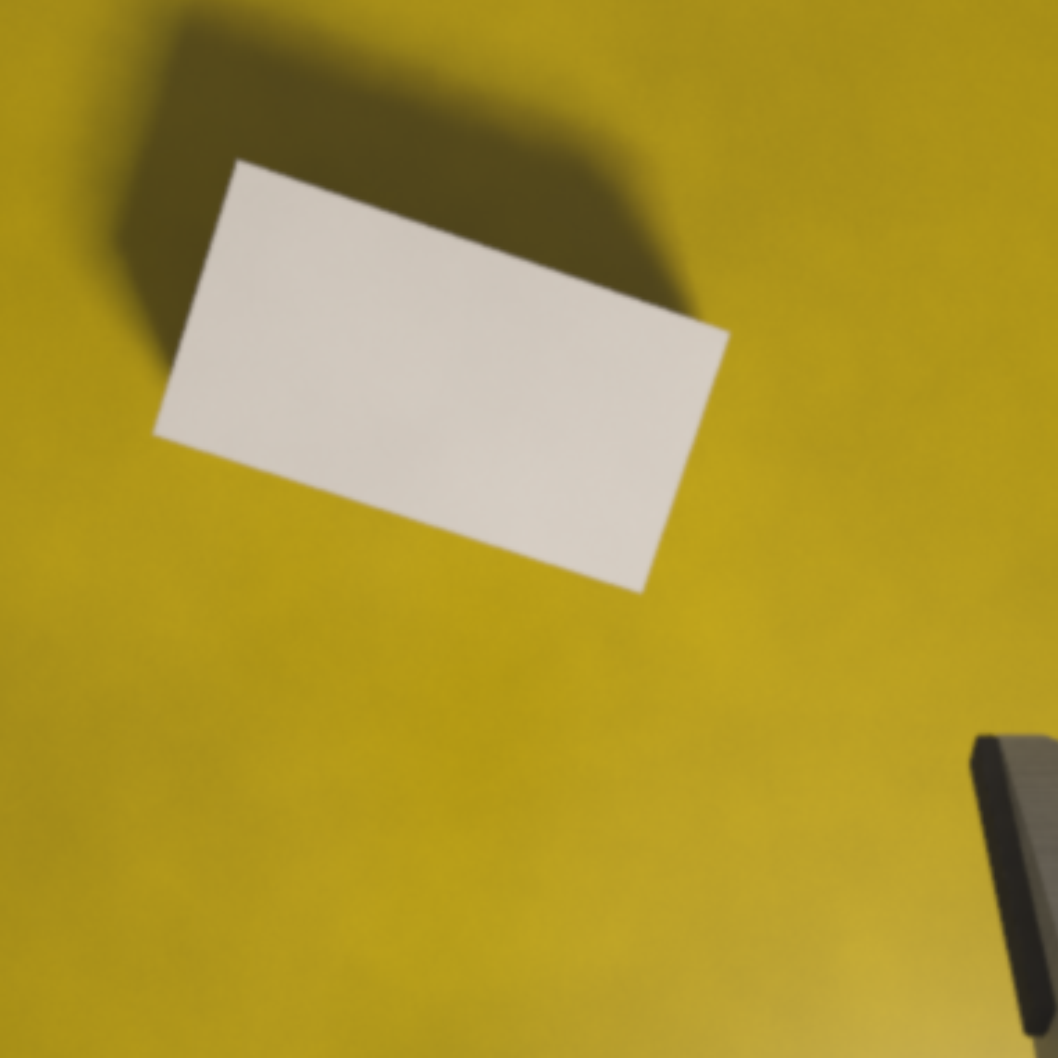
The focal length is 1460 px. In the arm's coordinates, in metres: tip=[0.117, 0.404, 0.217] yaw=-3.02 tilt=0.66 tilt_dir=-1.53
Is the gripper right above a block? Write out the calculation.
Block: pixel (440, 379)
Spot straight below the gripper: (481, 577)
Error right in the picture: about -0.005 m
Error up in the picture: about 0.035 m
Picture right, in the arm's axes = (cos(yaw), sin(yaw)) = (cos(-3.02), sin(-3.02)) = (-0.993, -0.121)
Picture up, in the arm's axes = (-sin(yaw), cos(yaw)) = (0.121, -0.993)
Move = error right * picture right + error up * picture up = -0.005 * (-0.993, -0.121) + 0.035 * (0.121, -0.993) = (0.009, -0.034) m
Goal = tip + move = (0.117, 0.404) + (0.009, -0.034) = (0.126, 0.370) m
Distance to move = sqrt(0.009^2 + (-0.034)^2) = 0.035 m
Lined up (within 0.02 m)? 0.035 >= 0.02, so no
